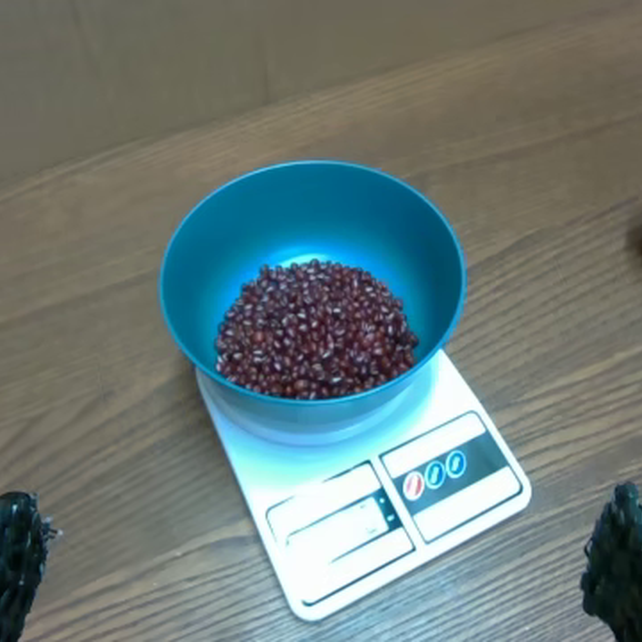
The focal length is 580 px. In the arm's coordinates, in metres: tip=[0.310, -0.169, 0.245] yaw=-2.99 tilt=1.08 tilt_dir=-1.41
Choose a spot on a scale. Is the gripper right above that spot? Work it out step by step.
Scale: at (373, 491)
Spot straight below the gripper: below the picture
Error right in the picture ≈ 0.025 m
Error up in the picture ≈ 0.087 m
Picture right, in the arm's axes = (cos(yaw), sin(yaw)) = (cos(-2.99), sin(-2.99)) = (-0.989, -0.151)
Picture up, in the arm's axes = (-sin(yaw), cos(yaw)) = (0.151, -0.989)
Move = error right * picture right + error up * picture up = 0.025 * (-0.989, -0.151) + 0.087 * (0.151, -0.989) = (-0.012, -0.090) m
Goal = tip + move = (0.310, -0.169) + (-0.012, -0.090) = (0.298, -0.259) m
Distance to move = sqrt((-0.012)^2 + (-0.090)^2) = 0.091 m
Lined up (within 0.02 m)? 0.091 >= 0.02, so no
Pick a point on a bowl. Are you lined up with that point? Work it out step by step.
Bowl: at (307, 211)
Spot straight below the gripper: below the picture
Error right in the picture ≈ -0.016 m
Error up in the picture ≈ 0.255 m
Picture right, in the arm's axes = (cos(yaw), sin(yaw)) = (cos(-2.99), sin(-2.99)) = (-0.989, -0.151)
Picture up, in the arm's axes = (-sin(yaw), cos(yaw)) = (0.151, -0.989)
Move = error right * picture right + error up * picture up = -0.016 * (-0.989, -0.151) + 0.255 * (0.151, -0.989) = (0.054, -0.250) m
Goal = tip + move = (0.310, -0.169) + (0.054, -0.250) = (0.364, -0.419) m
Distance to move = sqrt(0.054^2 + (-0.250)^2) = 0.256 m
Lined up (within 0.02 m)? 0.256 >= 0.02, so no
